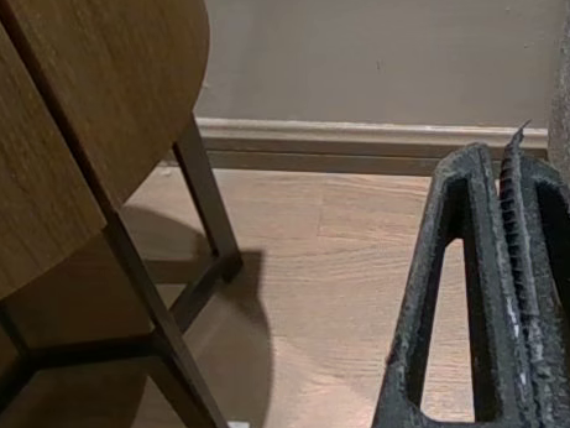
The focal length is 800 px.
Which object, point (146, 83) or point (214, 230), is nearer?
point (146, 83)

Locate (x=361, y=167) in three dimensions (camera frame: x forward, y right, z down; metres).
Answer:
(1.059, 0.105, -0.062)

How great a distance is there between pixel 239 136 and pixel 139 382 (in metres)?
0.330

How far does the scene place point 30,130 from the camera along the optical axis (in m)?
0.397

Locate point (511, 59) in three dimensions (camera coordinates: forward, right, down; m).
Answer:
(0.794, 0.234, -0.159)

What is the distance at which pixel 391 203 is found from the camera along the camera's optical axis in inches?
40.81

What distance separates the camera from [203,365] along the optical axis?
940mm

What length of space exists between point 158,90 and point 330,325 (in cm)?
53.3

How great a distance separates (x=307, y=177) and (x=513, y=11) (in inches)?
16.32

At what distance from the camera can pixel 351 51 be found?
0.900 meters

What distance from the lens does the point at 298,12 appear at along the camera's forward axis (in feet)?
2.861

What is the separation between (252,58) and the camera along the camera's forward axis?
37.25 inches

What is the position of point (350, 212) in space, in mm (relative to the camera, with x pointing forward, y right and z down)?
(1040, 89, -3)

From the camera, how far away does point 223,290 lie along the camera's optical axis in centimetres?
100.0

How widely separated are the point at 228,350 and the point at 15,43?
24.51 inches

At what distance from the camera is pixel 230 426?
884mm

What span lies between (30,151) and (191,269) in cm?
59.5

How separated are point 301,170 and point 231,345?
0.873 feet

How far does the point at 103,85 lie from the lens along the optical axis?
1.379 ft
